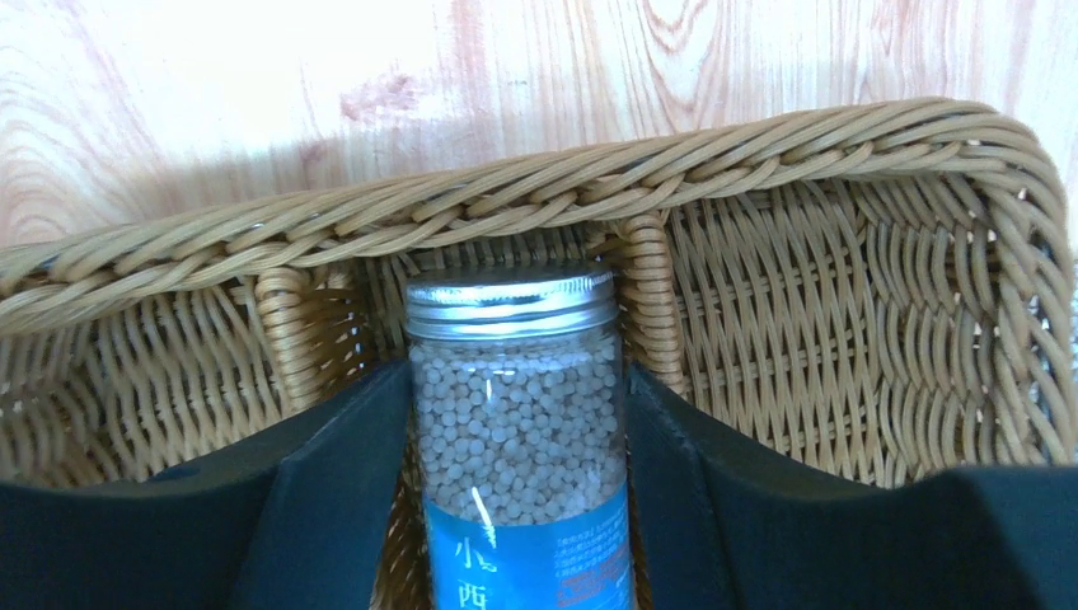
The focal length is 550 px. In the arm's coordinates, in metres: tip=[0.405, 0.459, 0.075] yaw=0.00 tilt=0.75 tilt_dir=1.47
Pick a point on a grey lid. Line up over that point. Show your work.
Grey lid: pixel (510, 301)
Going straight down, the gripper lands at: (512, 373)
Offset right in the image ~ -0.001 m
Offset up in the image ~ 0.022 m
Image right, in the arm's axes = (cos(yaw), sin(yaw)) = (cos(0.00), sin(0.00)) = (1.000, 0.000)
Image up, in the arm's axes = (-sin(yaw), cos(yaw)) = (0.000, 1.000)
Move = offset right * image right + offset up * image up = -0.001 * (1.000, 0.000) + 0.022 * (0.000, 1.000) = (-0.001, 0.022) m
Target = tip + move = (0.405, 0.459) + (-0.001, 0.022) = (0.404, 0.481) m
Distance to move = sqrt((-0.001)**2 + 0.022**2) = 0.022 m
Lined up before the move (within 0.02 m)? 0.022 >= 0.02, so no
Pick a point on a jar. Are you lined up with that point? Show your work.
Jar: pixel (514, 352)
Going straight down, the gripper lands at: (512, 373)
Offset right in the image ~ -0.001 m
Offset up in the image ~ 0.010 m
Image right, in the arm's axes = (cos(yaw), sin(yaw)) = (cos(0.00), sin(0.00)) = (1.000, 0.000)
Image up, in the arm's axes = (-sin(yaw), cos(yaw)) = (0.000, 1.000)
Move = offset right * image right + offset up * image up = -0.001 * (1.000, 0.000) + 0.010 * (0.000, 1.000) = (-0.001, 0.010) m
Target = tip + move = (0.405, 0.459) + (-0.001, 0.010) = (0.404, 0.469) m
Distance to move = sqrt((-0.001)**2 + 0.010**2) = 0.010 m
Lined up (within 0.02 m)? 0.010 < 0.02, so yes
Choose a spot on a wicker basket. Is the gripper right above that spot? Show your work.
Wicker basket: pixel (833, 242)
Going straight down, the gripper lands at: (512, 373)
Offset right in the image ~ 0.109 m
Offset up in the image ~ 0.035 m
Image right, in the arm's axes = (cos(yaw), sin(yaw)) = (cos(0.00), sin(0.00)) = (1.000, 0.000)
Image up, in the arm's axes = (-sin(yaw), cos(yaw)) = (0.000, 1.000)
Move = offset right * image right + offset up * image up = 0.109 * (1.000, 0.000) + 0.035 * (0.000, 1.000) = (0.109, 0.035) m
Target = tip + move = (0.405, 0.459) + (0.109, 0.035) = (0.514, 0.494) m
Distance to move = sqrt(0.109**2 + 0.035**2) = 0.114 m
Lined up (within 0.02 m)? 0.114 >= 0.02, so no
